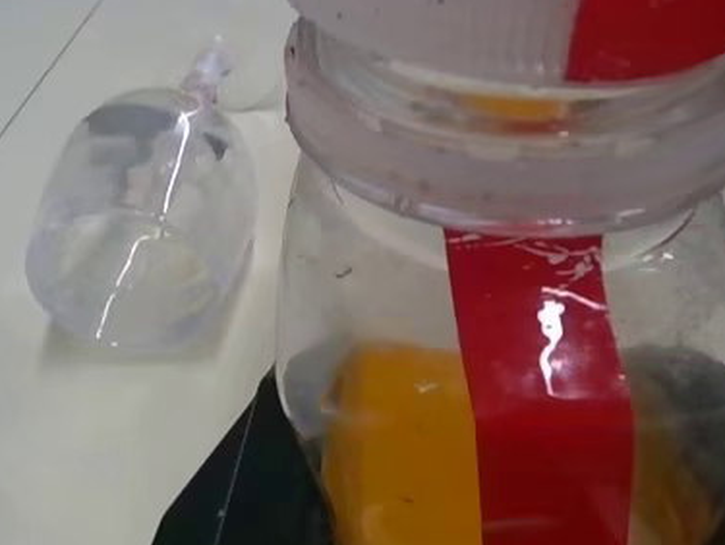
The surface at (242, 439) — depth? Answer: 7.2 centimeters.
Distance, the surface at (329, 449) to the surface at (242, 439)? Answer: 1.1 centimeters.
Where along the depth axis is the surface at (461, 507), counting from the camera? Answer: 5.9 centimeters.
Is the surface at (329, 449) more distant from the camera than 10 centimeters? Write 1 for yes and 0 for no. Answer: 0
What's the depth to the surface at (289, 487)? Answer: 6.6 centimeters.
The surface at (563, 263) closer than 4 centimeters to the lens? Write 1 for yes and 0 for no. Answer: 0
